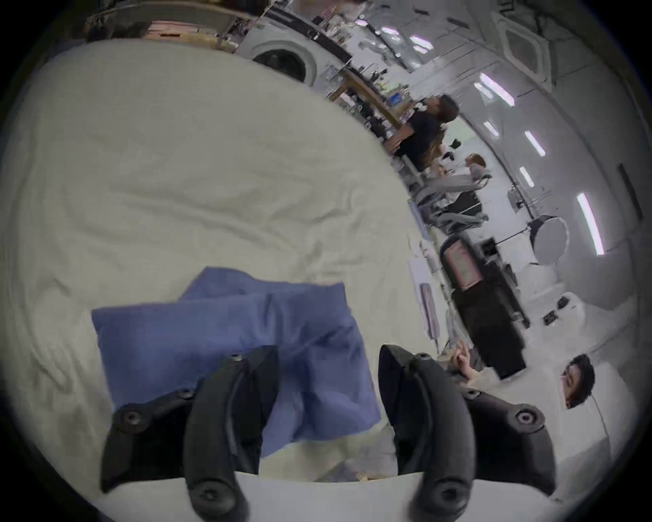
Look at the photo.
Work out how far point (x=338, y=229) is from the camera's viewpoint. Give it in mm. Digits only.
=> 334
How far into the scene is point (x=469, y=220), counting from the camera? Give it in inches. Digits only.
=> 64.5
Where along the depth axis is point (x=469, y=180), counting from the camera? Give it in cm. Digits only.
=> 108.0
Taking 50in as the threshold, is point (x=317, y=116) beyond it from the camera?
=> no
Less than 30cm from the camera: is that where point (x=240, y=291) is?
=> yes
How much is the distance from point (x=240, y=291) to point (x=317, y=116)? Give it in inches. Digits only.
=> 24.3
